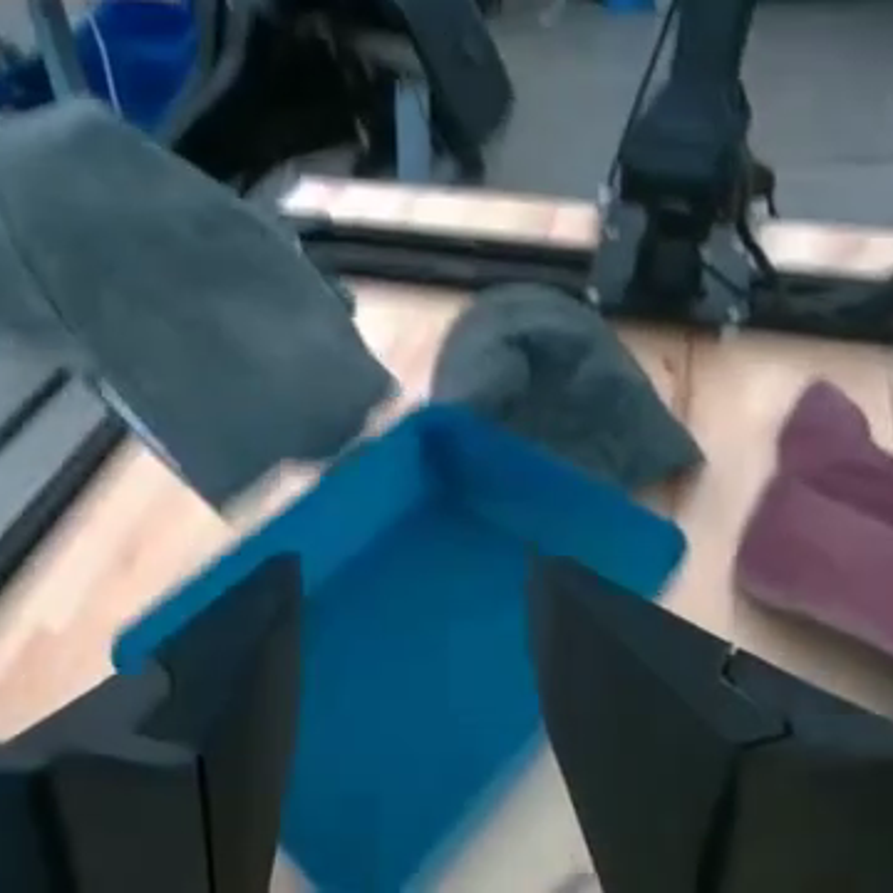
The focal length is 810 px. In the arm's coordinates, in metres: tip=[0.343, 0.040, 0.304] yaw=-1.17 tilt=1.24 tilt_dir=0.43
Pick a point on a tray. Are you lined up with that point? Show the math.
Tray: at (413, 596)
Where the gripper would land, going straight down: below the picture
Gap right in the picture ≈ 0.009 m
Gap up in the picture ≈ 0.248 m
Picture right, in the arm's axes = (cos(yaw), sin(yaw)) = (cos(-1.17), sin(-1.17)) = (0.390, -0.921)
Picture up, in the arm's axes = (-sin(yaw), cos(yaw)) = (0.921, 0.390)
Move = gap right × picture right + gap up × picture up = 0.009 × (0.390, -0.921) + 0.248 × (0.921, 0.390) = (0.232, 0.088) m
New position = tip + move = (0.343, 0.040) + (0.232, 0.088) = (0.575, 0.128) m
Distance to move = √(0.232² + 0.088²) = 0.248 m
Lined up (within 0.02 m)? 0.248 ≥ 0.02, so no
